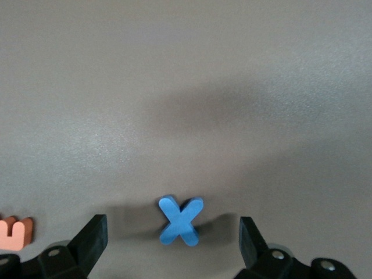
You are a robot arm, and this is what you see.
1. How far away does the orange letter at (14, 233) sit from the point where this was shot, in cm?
15.0 cm
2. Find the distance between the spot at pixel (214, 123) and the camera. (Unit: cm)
15.4 cm
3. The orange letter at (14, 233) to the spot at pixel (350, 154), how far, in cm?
23.6 cm
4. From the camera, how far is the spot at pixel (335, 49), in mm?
151 mm
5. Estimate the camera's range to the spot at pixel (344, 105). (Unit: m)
0.153 m
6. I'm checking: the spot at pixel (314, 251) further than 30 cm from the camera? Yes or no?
No
